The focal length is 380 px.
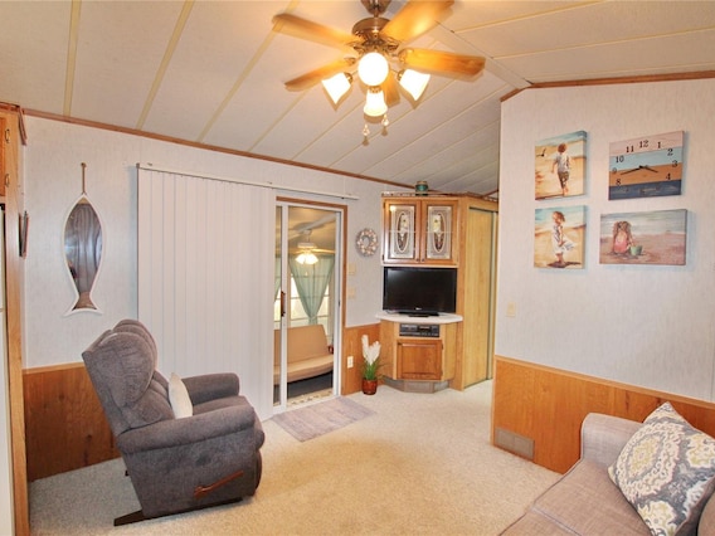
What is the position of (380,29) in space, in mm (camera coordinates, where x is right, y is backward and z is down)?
(95, -1564, -983)

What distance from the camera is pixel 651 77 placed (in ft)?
7.51

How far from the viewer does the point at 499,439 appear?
10.1 ft

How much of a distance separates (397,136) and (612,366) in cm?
245

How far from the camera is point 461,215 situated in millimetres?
4447

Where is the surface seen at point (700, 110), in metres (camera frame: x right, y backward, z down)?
(1.92, -2.14, -0.88)

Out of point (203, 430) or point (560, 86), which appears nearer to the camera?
point (203, 430)

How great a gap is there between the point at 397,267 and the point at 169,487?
3.17m

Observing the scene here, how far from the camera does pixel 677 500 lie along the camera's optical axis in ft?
4.78

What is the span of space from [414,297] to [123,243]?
10.1ft

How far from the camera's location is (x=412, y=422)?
142 inches

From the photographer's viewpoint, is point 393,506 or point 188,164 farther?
point 188,164

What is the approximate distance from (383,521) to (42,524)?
195 centimetres

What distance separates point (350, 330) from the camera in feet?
14.2

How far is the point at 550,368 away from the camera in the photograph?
276cm

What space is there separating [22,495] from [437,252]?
3.93m

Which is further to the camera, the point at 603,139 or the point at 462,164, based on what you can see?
the point at 462,164

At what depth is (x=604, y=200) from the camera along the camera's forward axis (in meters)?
2.49

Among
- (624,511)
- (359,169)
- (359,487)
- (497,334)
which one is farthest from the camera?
(359,169)

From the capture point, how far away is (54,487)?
2.49 metres

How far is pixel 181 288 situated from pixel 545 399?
2.94 metres

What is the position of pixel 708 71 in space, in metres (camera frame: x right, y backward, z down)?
(1.93, -2.11, -1.09)

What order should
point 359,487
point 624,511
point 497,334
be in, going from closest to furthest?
1. point 624,511
2. point 359,487
3. point 497,334
